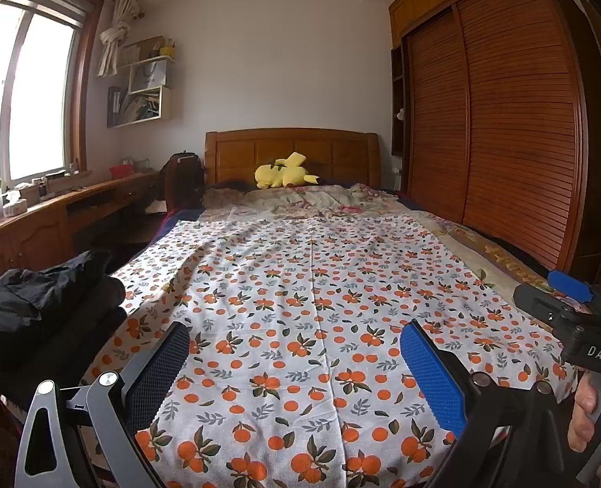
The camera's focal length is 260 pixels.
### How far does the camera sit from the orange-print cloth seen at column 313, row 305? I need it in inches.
around 23.2in

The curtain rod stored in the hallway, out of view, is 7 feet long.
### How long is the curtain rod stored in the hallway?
The curtain rod is 7 feet long.

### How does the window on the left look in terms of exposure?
The window is so bright that it looks washed out to white.

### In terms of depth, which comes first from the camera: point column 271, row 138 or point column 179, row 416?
point column 179, row 416

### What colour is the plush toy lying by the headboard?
The plush toy is yellow.

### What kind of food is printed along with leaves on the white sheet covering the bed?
Fruit

